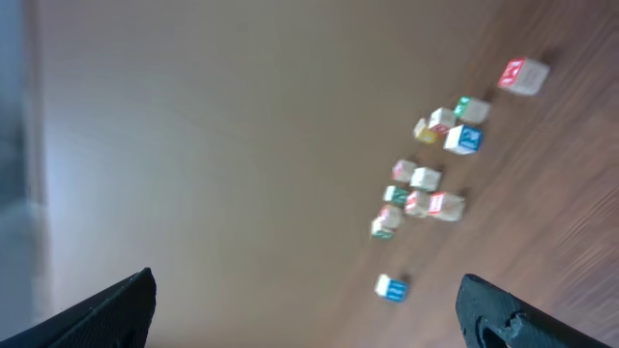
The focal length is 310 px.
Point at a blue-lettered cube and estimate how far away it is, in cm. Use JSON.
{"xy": [462, 141], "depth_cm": 42.4}
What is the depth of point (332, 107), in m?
0.579
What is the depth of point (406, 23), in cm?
50.9
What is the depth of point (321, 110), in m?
0.582
